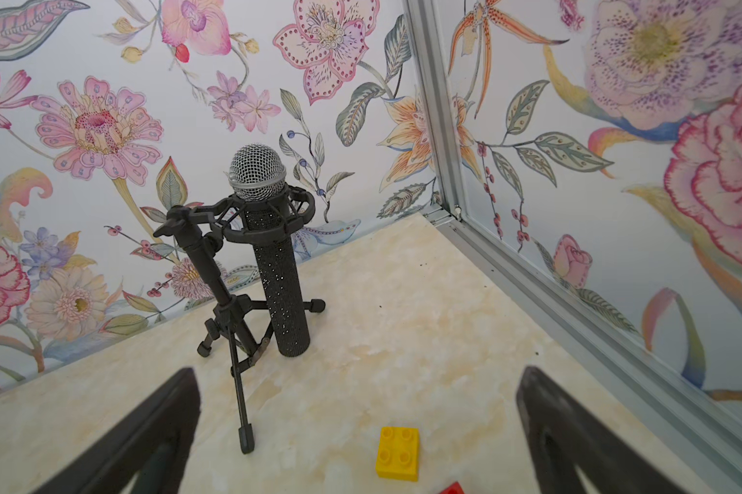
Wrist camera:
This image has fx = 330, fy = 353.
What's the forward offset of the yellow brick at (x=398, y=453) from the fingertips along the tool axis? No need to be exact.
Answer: I'd say 3 in.
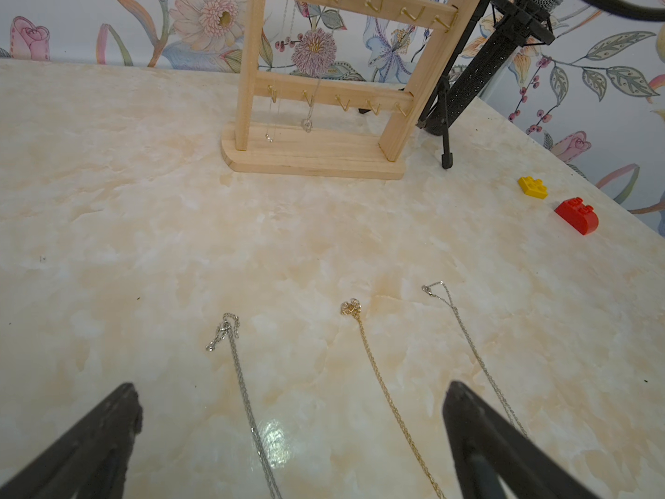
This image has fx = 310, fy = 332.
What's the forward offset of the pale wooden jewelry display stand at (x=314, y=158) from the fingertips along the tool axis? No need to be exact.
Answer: I'd say 13 in.
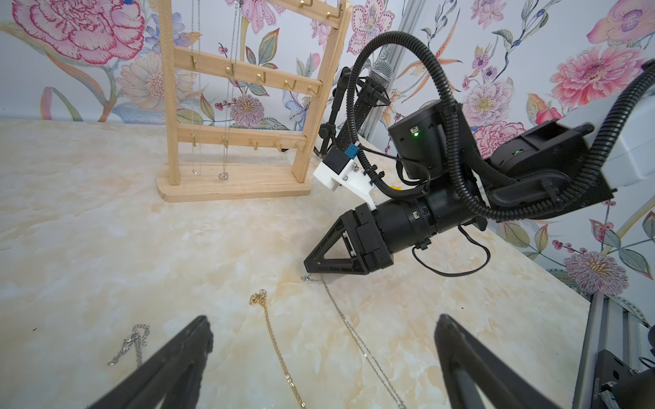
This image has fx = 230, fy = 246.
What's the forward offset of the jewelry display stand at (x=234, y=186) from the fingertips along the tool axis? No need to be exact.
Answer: I'd say 11 in.
